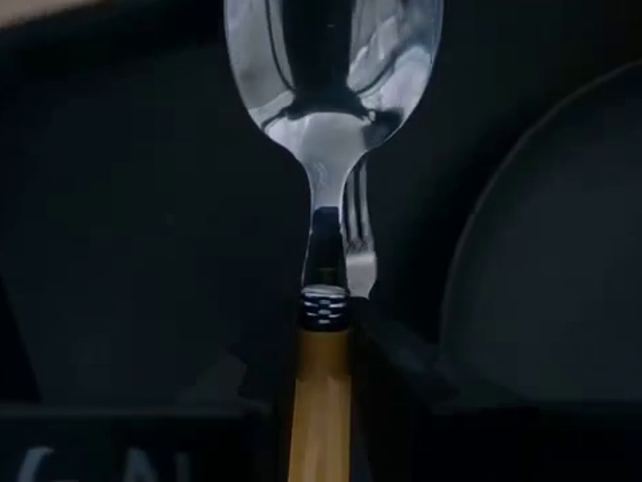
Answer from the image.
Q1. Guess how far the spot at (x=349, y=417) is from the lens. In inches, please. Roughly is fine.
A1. 4 inches

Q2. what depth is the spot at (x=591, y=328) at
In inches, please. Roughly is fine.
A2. 9 inches

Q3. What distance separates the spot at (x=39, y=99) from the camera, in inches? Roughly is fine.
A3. 7 inches

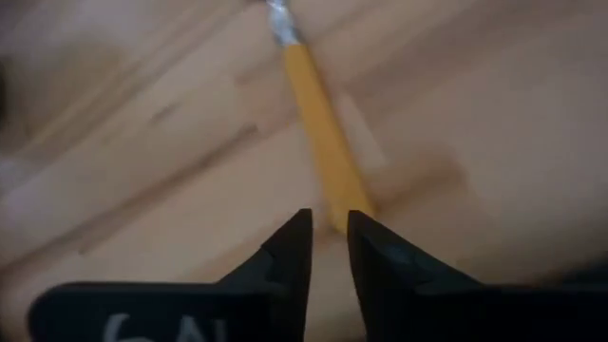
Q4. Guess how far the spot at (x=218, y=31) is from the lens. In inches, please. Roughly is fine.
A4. 6 inches

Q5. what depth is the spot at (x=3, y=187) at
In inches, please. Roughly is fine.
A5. 8 inches

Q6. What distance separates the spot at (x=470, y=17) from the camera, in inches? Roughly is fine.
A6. 5 inches

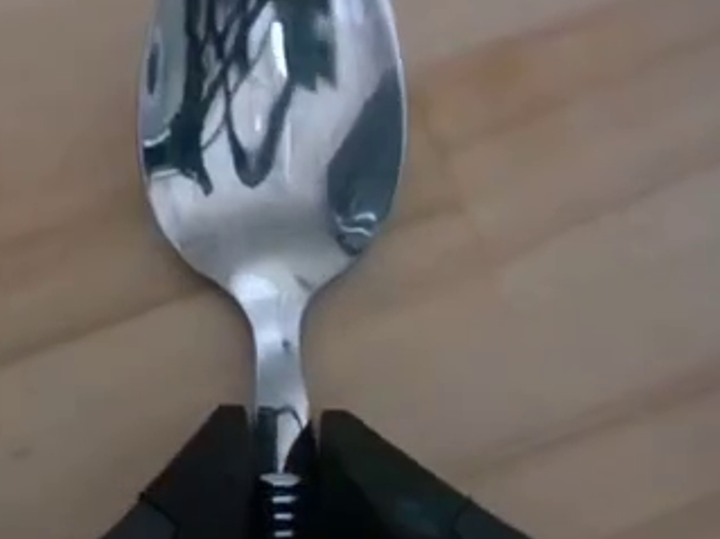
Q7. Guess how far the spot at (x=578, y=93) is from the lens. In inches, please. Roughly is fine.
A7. 5 inches

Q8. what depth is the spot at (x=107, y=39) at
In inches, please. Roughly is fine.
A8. 4 inches

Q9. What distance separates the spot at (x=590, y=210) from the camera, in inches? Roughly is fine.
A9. 5 inches

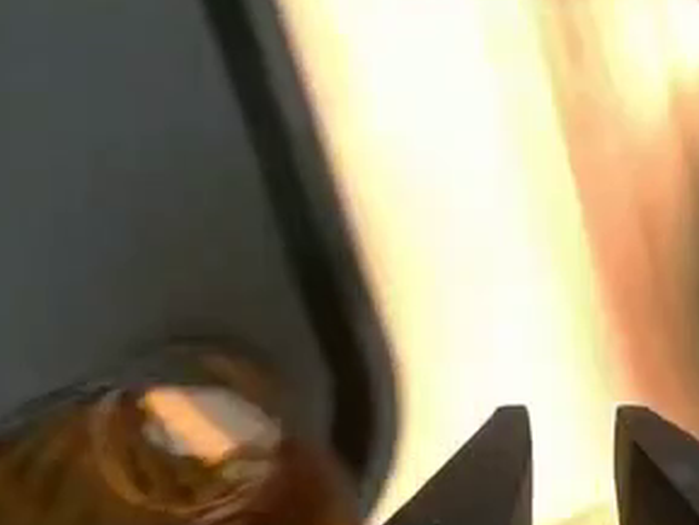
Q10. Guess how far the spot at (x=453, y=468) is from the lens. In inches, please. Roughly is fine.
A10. 3 inches

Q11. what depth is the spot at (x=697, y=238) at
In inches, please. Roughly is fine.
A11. 11 inches

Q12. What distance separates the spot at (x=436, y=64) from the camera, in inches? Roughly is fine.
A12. 11 inches

